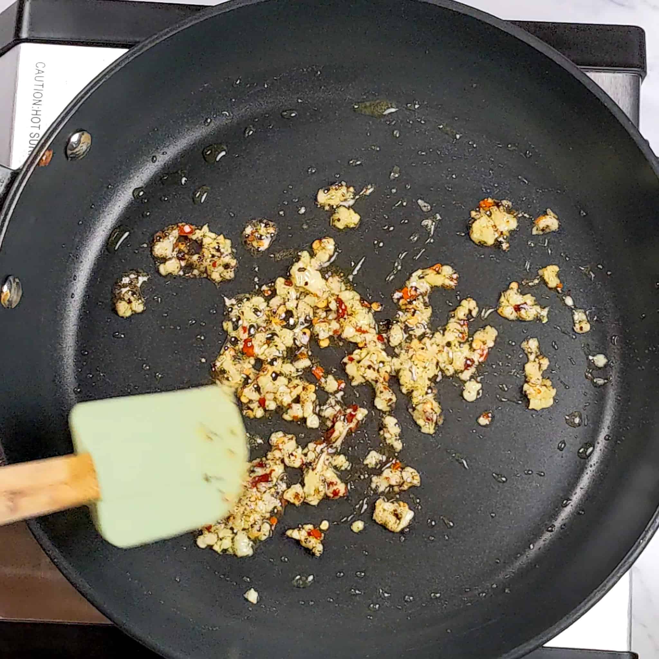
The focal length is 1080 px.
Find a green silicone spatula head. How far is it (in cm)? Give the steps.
Pixel: (161, 461)
Edge pixels: (97, 477), (245, 440)
Apparent span = sqrt((245 - 97)**2 + (477 - 440)**2) = 153 px
Actual span ~ 6.8 cm
Distance from the camera = focal length * actual span / apparent span = 1080 * 6.8 / 153 = 48.0 cm
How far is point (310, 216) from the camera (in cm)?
55.0
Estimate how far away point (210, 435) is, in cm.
49.5
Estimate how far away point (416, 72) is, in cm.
55.6
